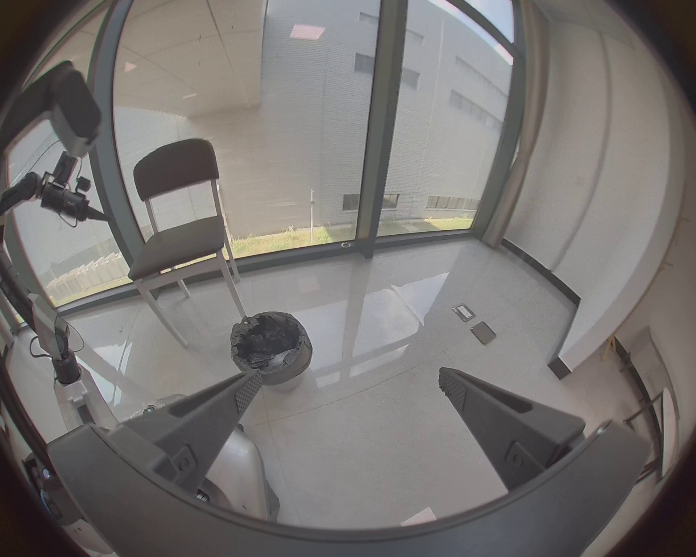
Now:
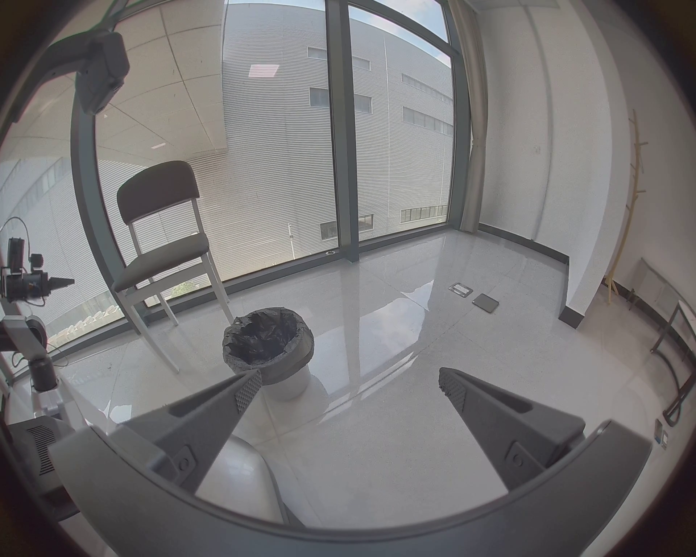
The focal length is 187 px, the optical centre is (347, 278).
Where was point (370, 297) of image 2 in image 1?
[375, 302]
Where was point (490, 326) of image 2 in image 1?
[479, 358]
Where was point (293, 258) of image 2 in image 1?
[309, 239]
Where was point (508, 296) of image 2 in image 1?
[507, 329]
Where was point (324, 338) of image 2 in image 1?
[324, 337]
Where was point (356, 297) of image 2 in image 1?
[361, 300]
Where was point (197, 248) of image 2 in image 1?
[212, 245]
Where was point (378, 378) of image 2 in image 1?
[363, 386]
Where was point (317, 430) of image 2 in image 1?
[302, 422]
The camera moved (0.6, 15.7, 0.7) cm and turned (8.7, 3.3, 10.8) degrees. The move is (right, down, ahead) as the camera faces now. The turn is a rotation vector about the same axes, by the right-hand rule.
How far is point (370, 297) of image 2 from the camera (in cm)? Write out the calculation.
In image 1: (375, 302)
Lens distortion: small
Corrected for the turn = (375, 302) rotated by (-8.7, -3.3, -10.8) degrees = (372, 326)
Disparity in y = 326 − 297 = 29 px
Pixels from centre = 326 − 278 = 48 px
Depth = (focal length × move down − pixels from centre × move ahead) / disparity = (187 × 15.7 − 48 × 0.7) / 29 = (2935.9 − 33.6) / 29 = 2902.3 / 29 = 100.1 cm
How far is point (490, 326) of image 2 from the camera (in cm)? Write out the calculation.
In image 1: (479, 358)
Lens distortion: too large to triangulate
Depth ≈ 74.0 cm
